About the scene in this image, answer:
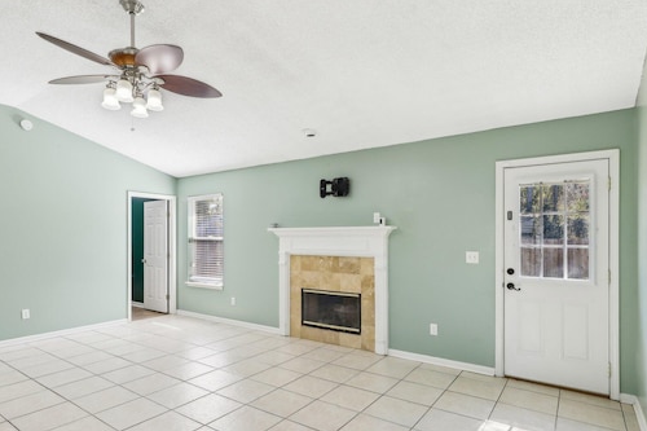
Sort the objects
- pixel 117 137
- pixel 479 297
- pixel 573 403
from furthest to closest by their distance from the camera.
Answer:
1. pixel 117 137
2. pixel 479 297
3. pixel 573 403

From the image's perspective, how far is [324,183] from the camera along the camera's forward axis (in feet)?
16.3

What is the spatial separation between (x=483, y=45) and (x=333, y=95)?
133 centimetres

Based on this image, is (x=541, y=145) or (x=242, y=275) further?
(x=242, y=275)

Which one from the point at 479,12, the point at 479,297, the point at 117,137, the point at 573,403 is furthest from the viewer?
the point at 117,137

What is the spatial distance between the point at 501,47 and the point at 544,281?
7.13 ft

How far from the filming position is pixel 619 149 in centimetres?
338

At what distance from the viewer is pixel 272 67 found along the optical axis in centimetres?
326

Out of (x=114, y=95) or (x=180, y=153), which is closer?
(x=114, y=95)

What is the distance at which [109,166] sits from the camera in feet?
18.9

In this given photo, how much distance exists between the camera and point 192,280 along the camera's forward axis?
6599 millimetres

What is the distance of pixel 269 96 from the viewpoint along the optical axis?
12.3ft

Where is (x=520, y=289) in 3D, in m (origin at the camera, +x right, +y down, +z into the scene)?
(1.90, 0.72, 3.74)

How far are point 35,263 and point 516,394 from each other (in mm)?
5822

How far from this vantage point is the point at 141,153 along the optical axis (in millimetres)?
5799

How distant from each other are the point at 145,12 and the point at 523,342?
4.27m

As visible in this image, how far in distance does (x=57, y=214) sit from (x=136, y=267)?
2.72m

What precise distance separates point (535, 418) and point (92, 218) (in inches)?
232

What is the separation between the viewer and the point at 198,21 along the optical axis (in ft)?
9.06

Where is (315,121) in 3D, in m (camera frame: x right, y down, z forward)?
(-0.10, -1.01, 4.16)

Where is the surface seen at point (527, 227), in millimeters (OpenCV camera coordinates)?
(1952, 119, 3746)

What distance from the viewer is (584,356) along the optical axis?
3428mm

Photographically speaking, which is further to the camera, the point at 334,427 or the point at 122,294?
the point at 122,294
